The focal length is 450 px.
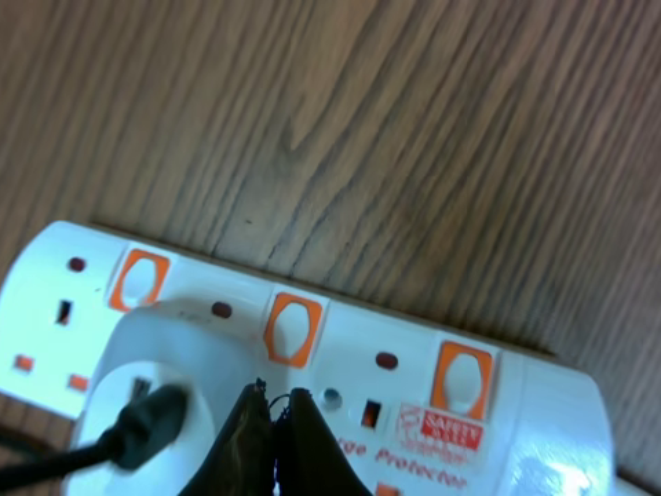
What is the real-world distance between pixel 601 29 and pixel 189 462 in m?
0.190

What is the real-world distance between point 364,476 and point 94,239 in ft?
0.404

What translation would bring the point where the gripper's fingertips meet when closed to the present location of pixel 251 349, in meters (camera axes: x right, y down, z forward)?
(-0.014, -0.005, 0.036)

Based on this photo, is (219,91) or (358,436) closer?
(358,436)

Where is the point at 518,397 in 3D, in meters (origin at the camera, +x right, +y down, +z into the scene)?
(0.056, 0.045, 0.140)

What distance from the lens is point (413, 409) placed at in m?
0.141

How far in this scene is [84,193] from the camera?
0.175m

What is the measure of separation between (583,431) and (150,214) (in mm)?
165

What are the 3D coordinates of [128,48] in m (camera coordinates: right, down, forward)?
(-0.083, -0.082, 0.174)

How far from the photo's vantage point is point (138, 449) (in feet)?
0.297

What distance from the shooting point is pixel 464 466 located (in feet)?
0.455

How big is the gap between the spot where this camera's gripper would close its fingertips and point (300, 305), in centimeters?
5.6

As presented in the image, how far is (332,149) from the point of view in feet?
0.554

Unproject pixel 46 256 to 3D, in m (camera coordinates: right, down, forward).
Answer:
(-0.104, 0.003, 0.154)

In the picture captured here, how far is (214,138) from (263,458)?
0.445 ft

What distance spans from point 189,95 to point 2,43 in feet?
0.297

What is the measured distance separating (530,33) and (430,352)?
11.7cm

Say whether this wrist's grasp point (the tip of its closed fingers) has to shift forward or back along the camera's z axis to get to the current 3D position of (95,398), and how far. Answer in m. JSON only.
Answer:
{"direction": "forward", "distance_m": 0.021}

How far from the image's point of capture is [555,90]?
0.536 ft

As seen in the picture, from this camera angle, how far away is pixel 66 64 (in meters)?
0.176

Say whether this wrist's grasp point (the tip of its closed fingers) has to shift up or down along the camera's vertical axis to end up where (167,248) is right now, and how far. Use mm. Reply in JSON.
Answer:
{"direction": "up", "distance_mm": 34}

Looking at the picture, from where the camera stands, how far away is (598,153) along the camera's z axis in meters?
0.163

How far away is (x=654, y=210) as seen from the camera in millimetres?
162

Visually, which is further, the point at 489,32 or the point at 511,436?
the point at 489,32

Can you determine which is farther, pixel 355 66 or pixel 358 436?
pixel 355 66
